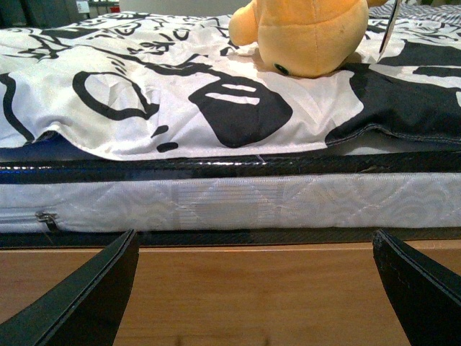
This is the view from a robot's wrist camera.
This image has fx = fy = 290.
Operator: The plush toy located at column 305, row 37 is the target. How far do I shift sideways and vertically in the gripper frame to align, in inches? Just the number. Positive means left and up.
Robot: (-2.2, 2.0)
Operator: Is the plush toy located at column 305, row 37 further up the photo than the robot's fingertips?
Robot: yes
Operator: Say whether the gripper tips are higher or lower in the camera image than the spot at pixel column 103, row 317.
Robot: higher
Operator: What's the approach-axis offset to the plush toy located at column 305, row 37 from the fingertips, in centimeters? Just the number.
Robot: 19.5
